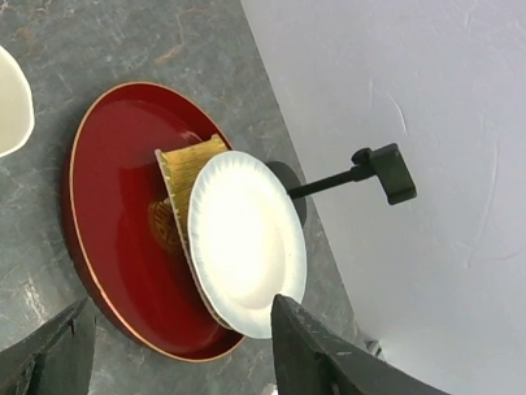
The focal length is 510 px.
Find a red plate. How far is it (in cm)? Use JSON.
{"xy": [121, 235], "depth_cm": 49.5}
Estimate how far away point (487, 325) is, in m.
0.795
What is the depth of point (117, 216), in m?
0.497
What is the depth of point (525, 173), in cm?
71.6
